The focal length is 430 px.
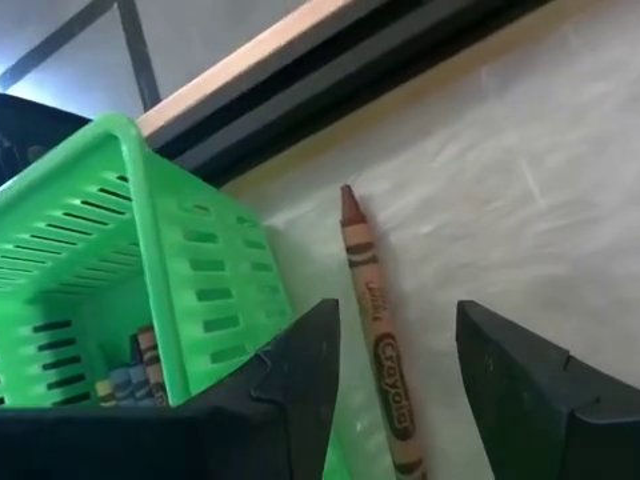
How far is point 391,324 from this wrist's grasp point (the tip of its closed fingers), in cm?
1.6

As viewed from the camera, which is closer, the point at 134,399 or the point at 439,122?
the point at 439,122

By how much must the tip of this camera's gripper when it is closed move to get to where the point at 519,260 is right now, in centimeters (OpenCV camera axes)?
(3.3, -1.5, 0.3)

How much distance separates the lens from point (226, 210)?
12.8 centimetres

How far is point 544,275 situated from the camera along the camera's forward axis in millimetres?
108

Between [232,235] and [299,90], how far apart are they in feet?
0.152

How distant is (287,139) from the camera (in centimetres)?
14.4

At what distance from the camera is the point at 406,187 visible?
4.97 inches

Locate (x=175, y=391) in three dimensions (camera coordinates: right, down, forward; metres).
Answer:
(-0.026, 0.027, 0.080)

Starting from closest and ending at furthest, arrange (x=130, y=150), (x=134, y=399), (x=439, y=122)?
1. (x=130, y=150)
2. (x=439, y=122)
3. (x=134, y=399)

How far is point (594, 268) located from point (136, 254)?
0.147 m

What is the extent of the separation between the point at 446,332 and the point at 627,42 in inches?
3.48

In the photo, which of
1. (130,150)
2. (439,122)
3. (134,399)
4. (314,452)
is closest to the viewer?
(314,452)

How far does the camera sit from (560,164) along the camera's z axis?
107 mm

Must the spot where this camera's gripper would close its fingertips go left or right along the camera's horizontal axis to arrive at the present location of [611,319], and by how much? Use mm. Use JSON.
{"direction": "right", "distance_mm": 52}

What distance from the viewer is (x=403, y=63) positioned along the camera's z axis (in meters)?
0.122

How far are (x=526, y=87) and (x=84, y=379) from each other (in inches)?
7.44

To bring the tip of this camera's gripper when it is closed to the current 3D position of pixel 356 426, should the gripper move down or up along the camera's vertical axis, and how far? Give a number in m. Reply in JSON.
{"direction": "down", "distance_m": 0.037}

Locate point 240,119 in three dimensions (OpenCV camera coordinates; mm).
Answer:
(-24, -37, 136)

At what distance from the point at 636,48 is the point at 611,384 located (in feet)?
0.285

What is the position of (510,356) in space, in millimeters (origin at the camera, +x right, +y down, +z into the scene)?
(33, 20, 72)

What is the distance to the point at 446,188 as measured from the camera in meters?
0.121

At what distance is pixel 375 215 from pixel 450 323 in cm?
3.9

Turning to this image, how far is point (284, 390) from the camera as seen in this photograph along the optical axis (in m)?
0.063

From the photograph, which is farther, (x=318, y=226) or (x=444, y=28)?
(x=318, y=226)

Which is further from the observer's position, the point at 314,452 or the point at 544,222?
the point at 544,222

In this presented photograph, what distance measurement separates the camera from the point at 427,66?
12.3cm
